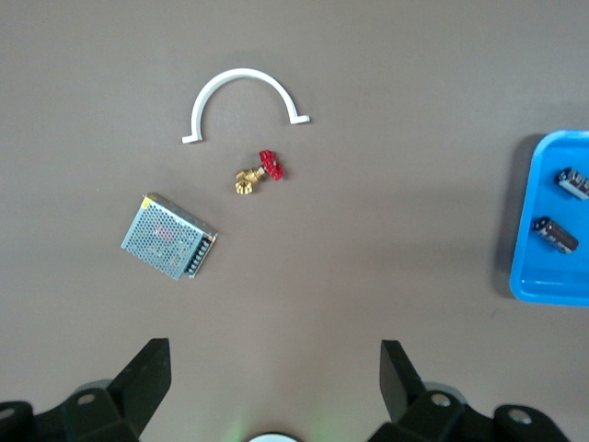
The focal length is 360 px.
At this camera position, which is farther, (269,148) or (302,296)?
(302,296)

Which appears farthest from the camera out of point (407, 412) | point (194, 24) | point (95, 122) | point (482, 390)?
point (482, 390)

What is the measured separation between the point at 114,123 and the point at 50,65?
133 millimetres

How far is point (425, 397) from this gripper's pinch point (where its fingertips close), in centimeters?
7.6

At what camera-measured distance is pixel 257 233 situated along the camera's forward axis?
1.975 feet

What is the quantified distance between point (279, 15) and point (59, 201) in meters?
0.48

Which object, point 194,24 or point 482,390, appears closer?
point 194,24

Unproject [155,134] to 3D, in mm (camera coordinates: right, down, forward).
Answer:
(-231, -147, 580)

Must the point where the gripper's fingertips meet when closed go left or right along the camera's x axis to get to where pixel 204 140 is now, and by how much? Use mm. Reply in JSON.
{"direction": "left", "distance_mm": 139}

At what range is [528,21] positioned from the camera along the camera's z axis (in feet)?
1.65

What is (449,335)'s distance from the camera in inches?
24.19

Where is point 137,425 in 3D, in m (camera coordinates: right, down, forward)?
(-0.054, 0.068, 0.119)

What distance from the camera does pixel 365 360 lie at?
2.089 ft

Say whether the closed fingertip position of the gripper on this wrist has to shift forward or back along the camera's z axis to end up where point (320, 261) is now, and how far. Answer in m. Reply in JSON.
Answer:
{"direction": "forward", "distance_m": 0.440}

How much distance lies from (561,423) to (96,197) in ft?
2.99

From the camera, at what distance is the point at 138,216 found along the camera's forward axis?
1.879 feet

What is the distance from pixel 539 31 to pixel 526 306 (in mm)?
422

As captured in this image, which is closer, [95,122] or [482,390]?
[95,122]

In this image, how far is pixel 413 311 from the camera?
24.04 inches

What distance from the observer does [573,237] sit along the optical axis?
53.9 centimetres

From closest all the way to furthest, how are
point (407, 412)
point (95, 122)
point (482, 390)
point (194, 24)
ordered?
point (407, 412), point (194, 24), point (95, 122), point (482, 390)

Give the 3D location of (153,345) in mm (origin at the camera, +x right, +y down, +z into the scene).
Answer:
(-58, 48, 142)

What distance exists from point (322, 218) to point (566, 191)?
1.241ft

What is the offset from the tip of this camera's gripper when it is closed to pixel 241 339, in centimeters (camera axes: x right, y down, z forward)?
(-9.1, 14.6, 48.3)

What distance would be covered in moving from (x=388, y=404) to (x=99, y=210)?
61.9 cm

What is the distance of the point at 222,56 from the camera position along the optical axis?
0.55 meters

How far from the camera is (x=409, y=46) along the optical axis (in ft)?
1.71
